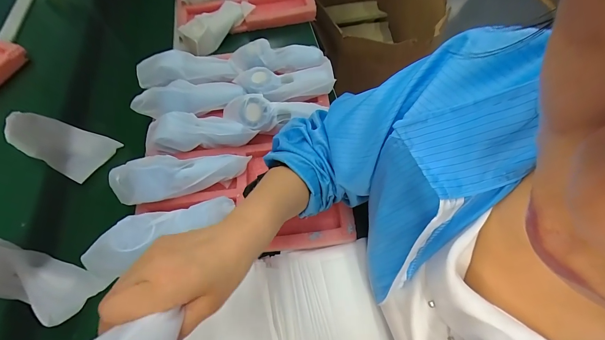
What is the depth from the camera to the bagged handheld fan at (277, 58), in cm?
57.0
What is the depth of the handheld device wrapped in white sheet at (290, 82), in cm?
54.2
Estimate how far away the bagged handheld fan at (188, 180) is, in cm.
45.1
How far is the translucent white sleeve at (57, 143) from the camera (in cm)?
52.3
